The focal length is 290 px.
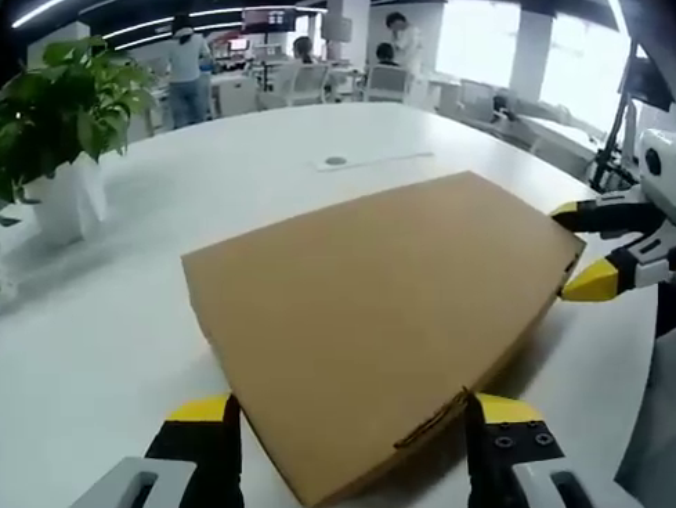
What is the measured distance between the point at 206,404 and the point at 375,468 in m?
0.068

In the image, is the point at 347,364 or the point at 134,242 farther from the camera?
the point at 134,242

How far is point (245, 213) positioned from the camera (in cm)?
37.8

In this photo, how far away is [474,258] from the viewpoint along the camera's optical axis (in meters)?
0.177

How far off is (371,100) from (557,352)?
3.111 m

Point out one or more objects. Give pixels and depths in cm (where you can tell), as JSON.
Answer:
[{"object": "potted plant", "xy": [54, 125]}, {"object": "round white table", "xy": [75, 353]}, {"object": "round port", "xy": [335, 162], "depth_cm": 53.0}, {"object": "closed brown cardboard shoe box", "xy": [372, 305], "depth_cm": 14.3}]

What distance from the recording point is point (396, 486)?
140 millimetres

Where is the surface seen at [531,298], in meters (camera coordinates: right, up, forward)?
(0.119, -0.026, 0.151)

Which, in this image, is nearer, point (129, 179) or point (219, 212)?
point (219, 212)

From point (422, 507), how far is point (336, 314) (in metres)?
0.140

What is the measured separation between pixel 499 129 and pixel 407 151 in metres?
3.501

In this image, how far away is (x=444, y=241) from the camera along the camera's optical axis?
0.614 feet

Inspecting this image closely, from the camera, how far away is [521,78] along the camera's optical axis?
11.753 feet

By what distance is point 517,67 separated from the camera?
11.650 feet

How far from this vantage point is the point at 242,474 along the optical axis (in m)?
0.143

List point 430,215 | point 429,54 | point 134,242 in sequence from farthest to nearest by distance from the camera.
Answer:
1. point 429,54
2. point 134,242
3. point 430,215

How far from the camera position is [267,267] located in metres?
0.160

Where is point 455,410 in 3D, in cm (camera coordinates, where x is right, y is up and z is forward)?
(5.2, -6.9, 10.9)
